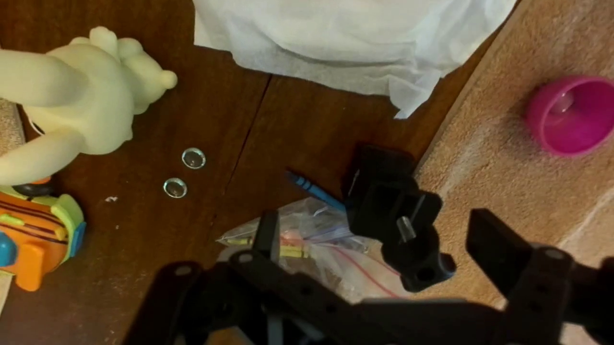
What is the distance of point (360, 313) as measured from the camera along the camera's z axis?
8.2cm

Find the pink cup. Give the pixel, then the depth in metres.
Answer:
[575, 125], 0.269 metres

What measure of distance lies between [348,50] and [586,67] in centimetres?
17.7

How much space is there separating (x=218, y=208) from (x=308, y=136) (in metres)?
0.107

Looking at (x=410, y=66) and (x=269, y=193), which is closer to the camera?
(x=410, y=66)

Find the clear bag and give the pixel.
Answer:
[331,260]

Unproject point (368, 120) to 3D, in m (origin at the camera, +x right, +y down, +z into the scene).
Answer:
(0.047, -0.044, 0.281)

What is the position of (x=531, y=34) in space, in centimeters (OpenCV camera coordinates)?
(15.5, -9.9, 24.6)

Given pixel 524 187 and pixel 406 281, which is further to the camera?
pixel 524 187

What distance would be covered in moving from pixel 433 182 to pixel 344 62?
13.1 cm

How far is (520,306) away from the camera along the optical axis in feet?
0.276

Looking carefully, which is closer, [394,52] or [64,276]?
[394,52]

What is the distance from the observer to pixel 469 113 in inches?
10.59

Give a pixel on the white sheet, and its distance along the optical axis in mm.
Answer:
(345, 43), 239 mm

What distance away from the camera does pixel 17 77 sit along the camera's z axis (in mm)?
143

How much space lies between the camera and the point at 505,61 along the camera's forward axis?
25.4 centimetres

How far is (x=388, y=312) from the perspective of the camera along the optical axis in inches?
3.59

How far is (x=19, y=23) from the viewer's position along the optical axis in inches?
9.39

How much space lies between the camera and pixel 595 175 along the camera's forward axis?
305 millimetres

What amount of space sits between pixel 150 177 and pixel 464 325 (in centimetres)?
27.7
